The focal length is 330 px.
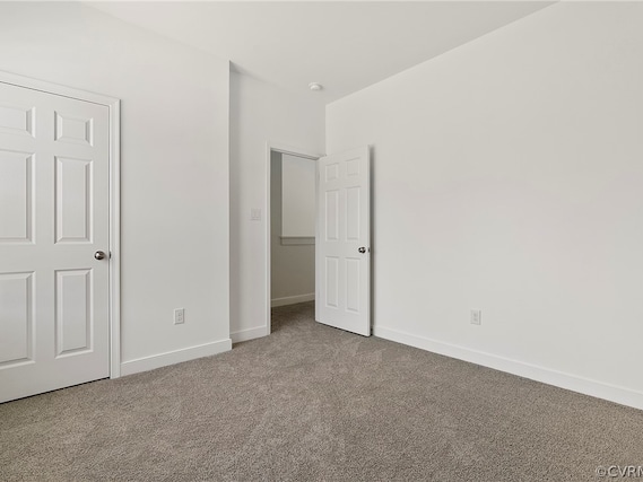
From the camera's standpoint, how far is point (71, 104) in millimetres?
2191

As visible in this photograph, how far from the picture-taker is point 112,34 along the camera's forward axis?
2374mm

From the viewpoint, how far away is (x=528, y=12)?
2461mm

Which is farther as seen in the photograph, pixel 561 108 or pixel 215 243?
pixel 215 243

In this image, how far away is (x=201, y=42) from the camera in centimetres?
272

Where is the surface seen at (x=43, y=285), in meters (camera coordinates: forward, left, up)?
(2.09, 1.81, -0.29)

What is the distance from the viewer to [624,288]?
2157mm

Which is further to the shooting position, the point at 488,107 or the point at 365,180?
the point at 365,180

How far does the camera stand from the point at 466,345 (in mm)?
2871

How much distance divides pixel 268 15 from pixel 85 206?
6.21ft

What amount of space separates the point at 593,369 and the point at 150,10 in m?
3.90

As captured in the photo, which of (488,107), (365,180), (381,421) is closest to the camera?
(381,421)

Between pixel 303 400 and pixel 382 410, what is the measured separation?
486 mm

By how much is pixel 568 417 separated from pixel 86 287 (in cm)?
316

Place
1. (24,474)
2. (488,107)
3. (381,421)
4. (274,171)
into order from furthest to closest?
(274,171) → (488,107) → (381,421) → (24,474)

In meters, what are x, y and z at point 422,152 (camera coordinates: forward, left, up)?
(3.18, -0.94, 0.83)

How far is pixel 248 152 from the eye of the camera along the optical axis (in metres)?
3.36

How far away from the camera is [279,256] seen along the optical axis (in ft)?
16.8

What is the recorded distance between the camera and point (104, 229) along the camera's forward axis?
7.66 ft

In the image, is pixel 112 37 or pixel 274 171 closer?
pixel 112 37

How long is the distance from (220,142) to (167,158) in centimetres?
52

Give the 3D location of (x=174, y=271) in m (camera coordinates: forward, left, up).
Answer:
(2.69, 1.21, -0.25)

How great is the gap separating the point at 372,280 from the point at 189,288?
186 cm
